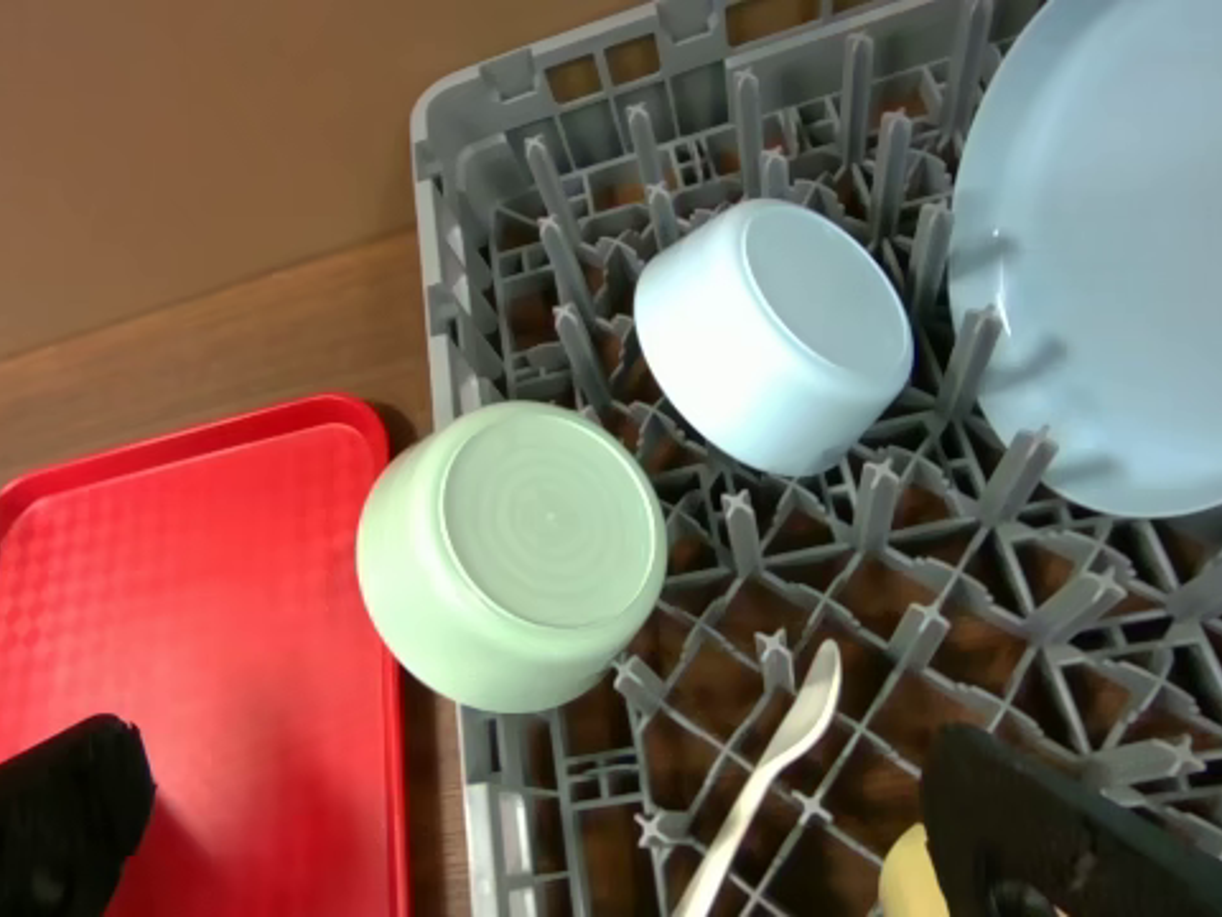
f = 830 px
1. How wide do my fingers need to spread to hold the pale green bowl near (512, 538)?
roughly 11.1cm
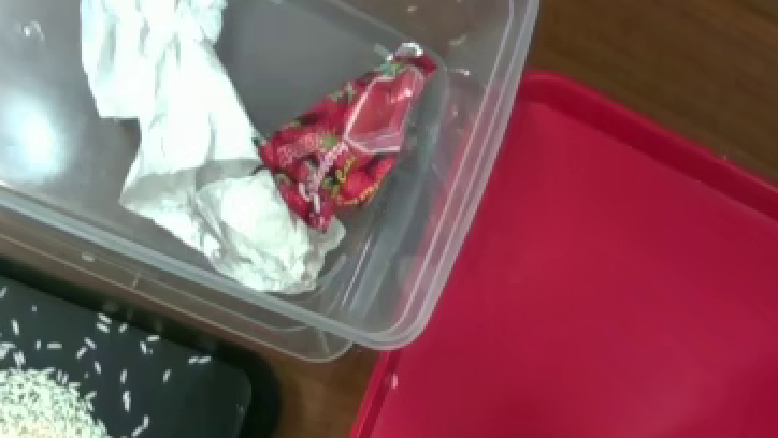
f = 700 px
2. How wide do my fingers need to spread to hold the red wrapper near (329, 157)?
roughly 5.1cm
